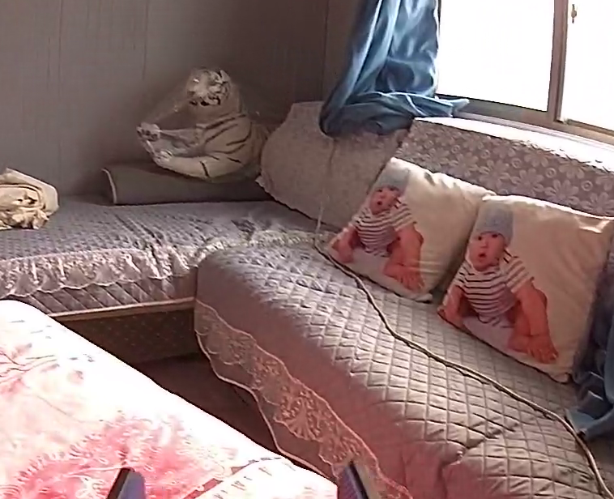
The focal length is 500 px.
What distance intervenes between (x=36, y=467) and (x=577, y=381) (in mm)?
1008

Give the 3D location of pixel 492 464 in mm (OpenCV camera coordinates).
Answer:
(280, 297, 645)

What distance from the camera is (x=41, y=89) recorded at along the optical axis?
6.304 feet

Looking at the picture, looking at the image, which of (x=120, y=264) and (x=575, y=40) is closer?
(x=120, y=264)

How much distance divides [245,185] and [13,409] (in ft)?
6.230

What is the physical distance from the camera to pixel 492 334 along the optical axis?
3.498 ft

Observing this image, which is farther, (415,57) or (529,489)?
(415,57)

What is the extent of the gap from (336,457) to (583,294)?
64.8 cm

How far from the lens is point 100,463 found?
37.1 centimetres

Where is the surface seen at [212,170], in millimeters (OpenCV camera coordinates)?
(-409, -359, 2181)

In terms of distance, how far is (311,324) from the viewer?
39.79 inches

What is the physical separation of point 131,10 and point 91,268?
4.641ft

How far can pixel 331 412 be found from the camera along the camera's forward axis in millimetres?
872

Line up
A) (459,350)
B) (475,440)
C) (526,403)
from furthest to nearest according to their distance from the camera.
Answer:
(459,350), (526,403), (475,440)

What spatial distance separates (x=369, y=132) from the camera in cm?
187.8

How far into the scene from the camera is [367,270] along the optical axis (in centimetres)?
137.3

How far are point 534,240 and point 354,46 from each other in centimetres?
111.3

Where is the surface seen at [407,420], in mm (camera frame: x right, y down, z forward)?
(163, 260, 740)

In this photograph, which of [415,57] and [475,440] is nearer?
[475,440]

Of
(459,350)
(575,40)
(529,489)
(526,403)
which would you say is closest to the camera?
(529,489)

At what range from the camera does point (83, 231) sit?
5.095 feet

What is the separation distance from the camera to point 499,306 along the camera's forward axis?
1079 millimetres

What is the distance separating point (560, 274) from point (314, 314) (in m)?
0.562
